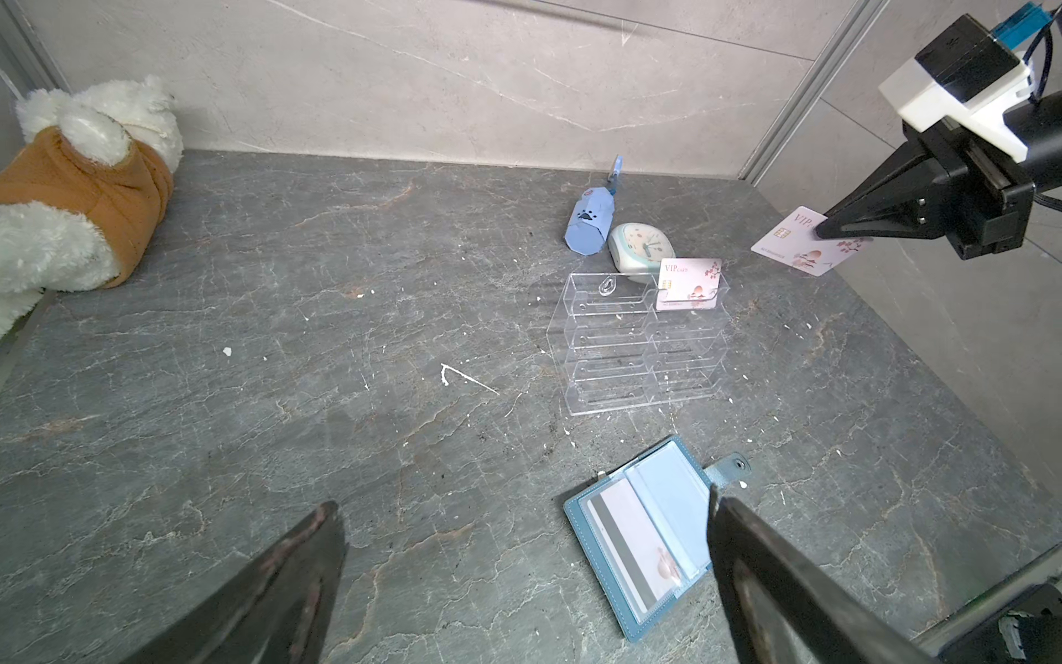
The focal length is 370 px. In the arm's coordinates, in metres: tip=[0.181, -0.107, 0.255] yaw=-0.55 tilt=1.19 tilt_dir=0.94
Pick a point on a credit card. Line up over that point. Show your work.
Credit card: at (626, 540)
Going straight down, the gripper lands at: (458, 619)
Gap right in the picture ~ 0.139 m
Gap up in the picture ~ 0.051 m
Picture right, in the arm's axes = (cos(yaw), sin(yaw)) = (cos(-0.55), sin(-0.55)) = (0.853, -0.523)
Picture up, in the arm's axes = (-sin(yaw), cos(yaw)) = (0.523, 0.853)
Move = gap right * picture right + gap up * picture up = 0.139 * (0.853, -0.523) + 0.051 * (0.523, 0.853) = (0.145, -0.029) m
New position = tip + move = (0.181, -0.107) + (0.145, -0.029) = (0.326, -0.136) m
Length of the move = sqrt(0.145**2 + (-0.029)**2) = 0.148 m
Already lined up (within 0.02 m)? 0.148 >= 0.02, so no
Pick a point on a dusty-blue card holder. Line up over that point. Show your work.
Dusty-blue card holder: at (678, 477)
Going straight down, the gripper lands at: (458, 619)
Gap right in the picture ~ 0.206 m
Gap up in the picture ~ 0.106 m
Picture right, in the arm's axes = (cos(yaw), sin(yaw)) = (cos(-0.55), sin(-0.55)) = (0.853, -0.523)
Picture up, in the arm's axes = (-sin(yaw), cos(yaw)) = (0.523, 0.853)
Move = gap right * picture right + gap up * picture up = 0.206 * (0.853, -0.523) + 0.106 * (0.523, 0.853) = (0.231, -0.017) m
New position = tip + move = (0.181, -0.107) + (0.231, -0.017) = (0.412, -0.124) m
Length of the move = sqrt(0.231**2 + (-0.017)**2) = 0.232 m
Already lined up (within 0.02 m)? 0.232 >= 0.02, so no
